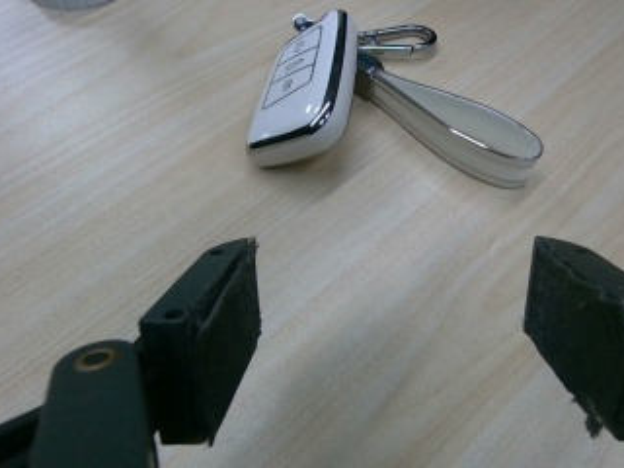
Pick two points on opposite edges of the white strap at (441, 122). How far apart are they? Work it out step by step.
Physical span ≈ 2.2 cm
Opposite edges: (429, 149), (455, 96)
Span in the image = sqrt((455 - 429)^2 + (149 - 96)^2) = 59 px
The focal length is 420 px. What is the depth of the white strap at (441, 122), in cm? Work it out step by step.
Depth = focal length * physical span / span in the image = 420 * 2.2 / 59 = 15.7 cm
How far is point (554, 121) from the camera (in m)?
0.184
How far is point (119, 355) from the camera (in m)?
0.064
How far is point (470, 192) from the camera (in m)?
0.163
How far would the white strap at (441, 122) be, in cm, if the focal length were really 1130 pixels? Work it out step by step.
Depth = focal length * physical span / span in the image = 1130 * 2.2 / 59 = 42.1 cm
